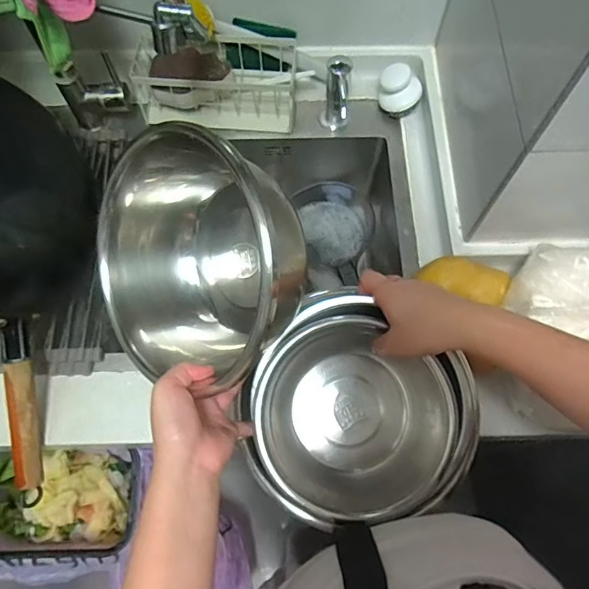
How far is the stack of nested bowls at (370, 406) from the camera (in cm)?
50.7
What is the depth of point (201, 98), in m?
0.693
